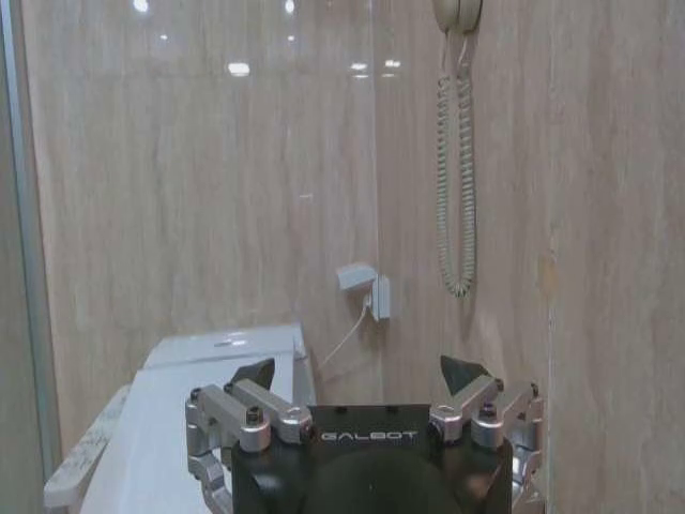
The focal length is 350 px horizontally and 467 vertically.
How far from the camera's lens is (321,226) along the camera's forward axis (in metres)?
1.042

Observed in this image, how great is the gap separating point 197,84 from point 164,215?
0.292 m

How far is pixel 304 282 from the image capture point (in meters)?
1.047

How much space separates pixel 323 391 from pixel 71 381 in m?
0.716

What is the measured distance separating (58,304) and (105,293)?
0.407ft

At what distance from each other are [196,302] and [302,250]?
32.6 centimetres

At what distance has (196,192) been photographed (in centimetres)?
98.3

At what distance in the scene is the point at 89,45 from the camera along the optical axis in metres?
0.925

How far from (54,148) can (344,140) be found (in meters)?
0.790

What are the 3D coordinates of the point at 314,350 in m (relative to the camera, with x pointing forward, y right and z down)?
(1.066, -0.105, 0.205)

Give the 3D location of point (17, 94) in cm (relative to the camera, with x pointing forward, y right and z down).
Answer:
(89.2, -86.0, -32.3)

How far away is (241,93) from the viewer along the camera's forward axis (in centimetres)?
98.7

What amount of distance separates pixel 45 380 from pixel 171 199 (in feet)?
1.659

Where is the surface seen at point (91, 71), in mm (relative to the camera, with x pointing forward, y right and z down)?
(929, -696, -385)

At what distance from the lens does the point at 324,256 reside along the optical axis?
3.449 feet

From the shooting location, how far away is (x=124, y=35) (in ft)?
3.071

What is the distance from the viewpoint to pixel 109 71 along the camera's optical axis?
3.068ft

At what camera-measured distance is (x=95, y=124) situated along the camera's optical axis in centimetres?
93.5
